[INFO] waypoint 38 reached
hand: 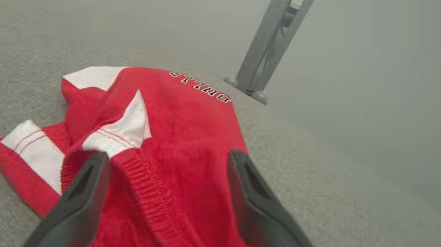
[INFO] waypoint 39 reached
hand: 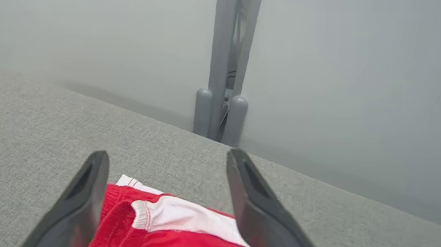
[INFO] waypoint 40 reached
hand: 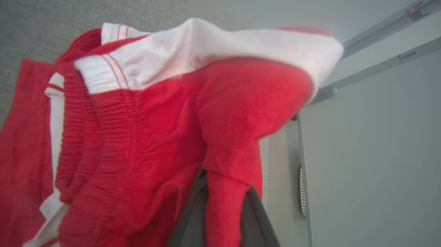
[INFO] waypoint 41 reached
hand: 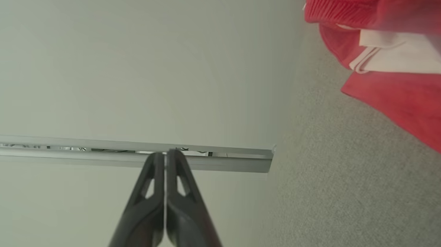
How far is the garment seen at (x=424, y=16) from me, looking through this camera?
around 150 mm
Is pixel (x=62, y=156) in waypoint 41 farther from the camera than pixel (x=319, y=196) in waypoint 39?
yes
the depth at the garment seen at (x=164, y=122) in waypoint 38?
around 192 mm
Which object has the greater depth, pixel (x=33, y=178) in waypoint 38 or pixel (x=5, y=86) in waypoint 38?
pixel (x=5, y=86) in waypoint 38
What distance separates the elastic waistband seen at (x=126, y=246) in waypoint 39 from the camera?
around 224 mm
